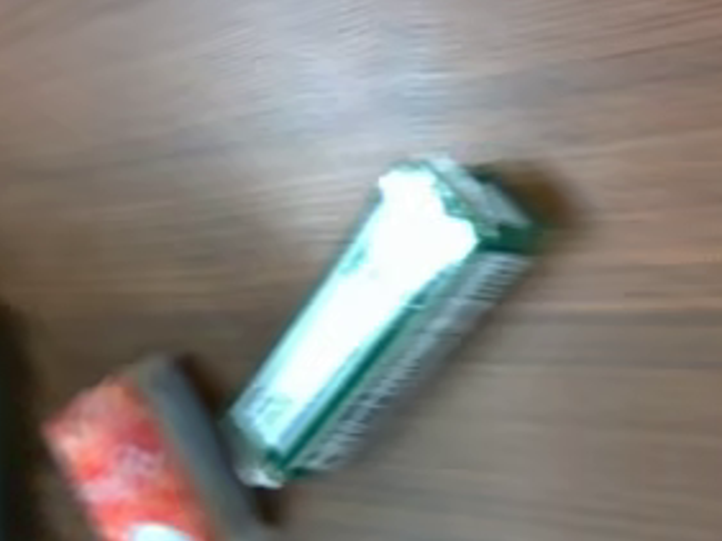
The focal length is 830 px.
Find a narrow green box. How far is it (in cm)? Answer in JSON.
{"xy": [436, 255], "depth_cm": 19.6}
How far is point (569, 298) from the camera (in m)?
0.212
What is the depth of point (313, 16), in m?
0.240
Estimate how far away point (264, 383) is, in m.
0.232
